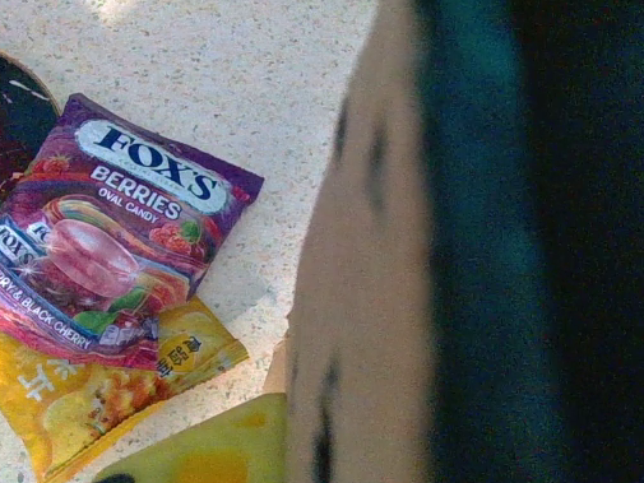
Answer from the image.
Of the pair the spot at x=138, y=162 and the spot at x=23, y=316, the one farther out is the spot at x=138, y=162.
As the crow flies, the spot at x=138, y=162 to the spot at x=61, y=349 is 114 millimetres.
Of the two, the spot at x=7, y=207 and the spot at x=256, y=200, the one nearest the camera is the spot at x=7, y=207.
The segment joining the spot at x=324, y=139 and the spot at x=23, y=316 has a length of 231 millimetres.
The real-world distance between the spot at x=7, y=207 and the spot at x=256, y=200 is approximately 154 millimetres.
